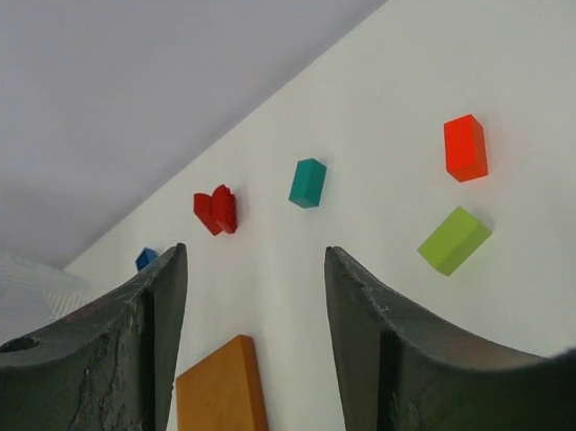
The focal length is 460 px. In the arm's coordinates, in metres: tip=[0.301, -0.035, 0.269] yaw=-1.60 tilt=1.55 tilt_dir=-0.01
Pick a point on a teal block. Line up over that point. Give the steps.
Teal block: at (308, 178)
Where the gripper would land: (537, 397)
Gap right in the image: about -0.145 m
Gap up in the image: about 0.252 m
Image right, in the arm's axes = (cos(yaw), sin(yaw)) = (cos(-1.60), sin(-1.60)) = (-0.029, -1.000)
Image up, in the arm's axes = (-sin(yaw), cos(yaw)) = (1.000, -0.029)
Move = gap right * image right + gap up * image up = -0.145 * (-0.029, -1.000) + 0.252 * (1.000, -0.029) = (0.256, 0.138) m
Target = tip + move = (0.301, -0.035) + (0.256, 0.138) = (0.557, 0.103) m
Distance to move = sqrt(0.256^2 + 0.138^2) = 0.291 m
Already lined up (within 0.02 m)? 0.291 >= 0.02, so no
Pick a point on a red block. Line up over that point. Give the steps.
Red block: at (463, 131)
Where the gripper would land: (537, 397)
Gap right in the image: about 0.024 m, after correcting for the viewing angle (in raw pixels, the point is left of the landing spot)
Gap up in the image: about 0.203 m
Image right, in the arm's axes = (cos(yaw), sin(yaw)) = (cos(-1.60), sin(-1.60)) = (-0.029, -1.000)
Image up, in the arm's axes = (-sin(yaw), cos(yaw)) = (1.000, -0.029)
Move = gap right * image right + gap up * image up = 0.024 * (-0.029, -1.000) + 0.203 * (1.000, -0.029) = (0.202, -0.030) m
Target = tip + move = (0.301, -0.035) + (0.202, -0.030) = (0.503, -0.065) m
Distance to move = sqrt(0.202^2 + (-0.030)^2) = 0.204 m
Already lined up (within 0.02 m)? 0.204 >= 0.02, so no
